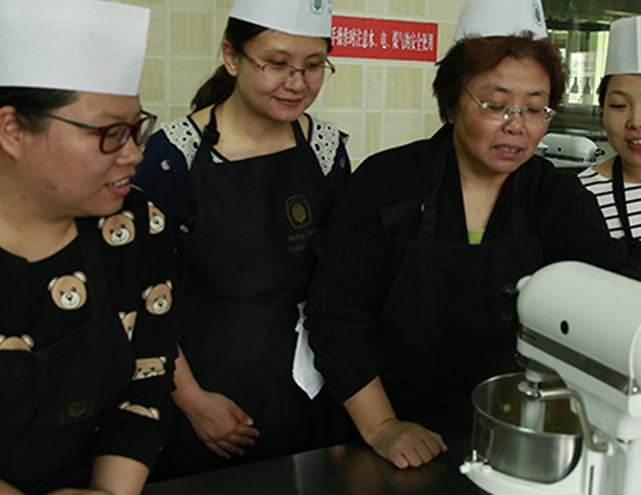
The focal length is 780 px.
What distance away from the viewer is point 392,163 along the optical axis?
5.08 ft

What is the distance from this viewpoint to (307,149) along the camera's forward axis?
5.89 feet

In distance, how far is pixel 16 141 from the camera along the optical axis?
106cm

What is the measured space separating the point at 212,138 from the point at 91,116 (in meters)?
0.64

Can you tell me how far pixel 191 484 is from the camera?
122cm

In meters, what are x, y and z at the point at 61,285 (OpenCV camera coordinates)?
(-0.37, 0.05, 1.14)

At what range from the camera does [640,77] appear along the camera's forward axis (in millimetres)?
2023

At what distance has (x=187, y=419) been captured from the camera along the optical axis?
5.66 feet

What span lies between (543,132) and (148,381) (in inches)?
33.1

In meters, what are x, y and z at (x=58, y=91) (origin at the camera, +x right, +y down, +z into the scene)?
(-0.35, -0.21, 1.06)

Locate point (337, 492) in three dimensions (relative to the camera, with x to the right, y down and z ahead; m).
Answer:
(0.03, 0.37, 1.20)

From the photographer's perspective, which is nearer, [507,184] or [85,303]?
[85,303]

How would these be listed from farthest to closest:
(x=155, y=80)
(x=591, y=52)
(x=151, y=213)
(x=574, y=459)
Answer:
(x=591, y=52), (x=155, y=80), (x=151, y=213), (x=574, y=459)

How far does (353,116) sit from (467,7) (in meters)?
1.23

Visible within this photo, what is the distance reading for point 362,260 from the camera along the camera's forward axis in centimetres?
148

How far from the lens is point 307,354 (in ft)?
5.58

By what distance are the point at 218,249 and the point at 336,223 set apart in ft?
0.98

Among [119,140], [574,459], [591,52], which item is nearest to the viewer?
[574,459]

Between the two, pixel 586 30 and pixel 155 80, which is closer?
pixel 155 80

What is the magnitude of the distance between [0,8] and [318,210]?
33.1 inches

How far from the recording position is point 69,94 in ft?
3.48

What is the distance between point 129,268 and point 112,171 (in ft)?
0.62

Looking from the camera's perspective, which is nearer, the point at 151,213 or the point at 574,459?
the point at 574,459
